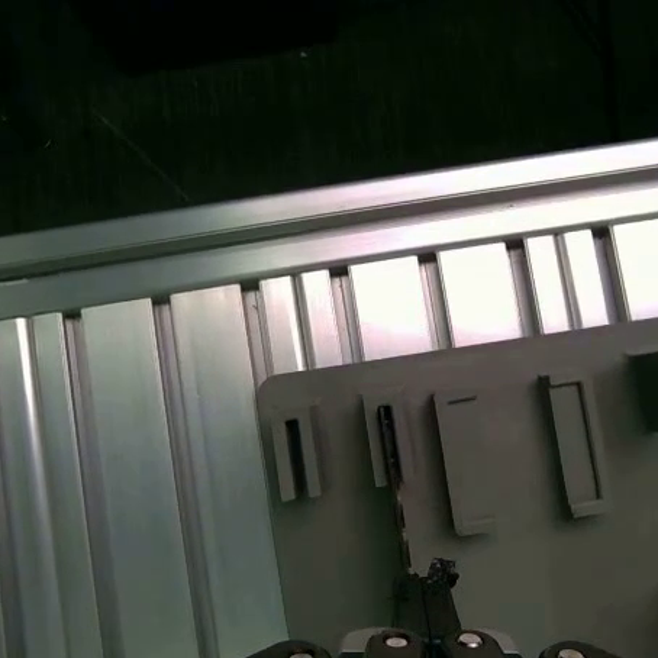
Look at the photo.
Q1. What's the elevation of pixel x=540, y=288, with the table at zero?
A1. 0.0 cm

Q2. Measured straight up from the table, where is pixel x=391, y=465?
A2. 2.7 cm

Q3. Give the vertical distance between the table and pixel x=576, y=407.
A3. 1.5 cm

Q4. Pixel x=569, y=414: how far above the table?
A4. 1.6 cm

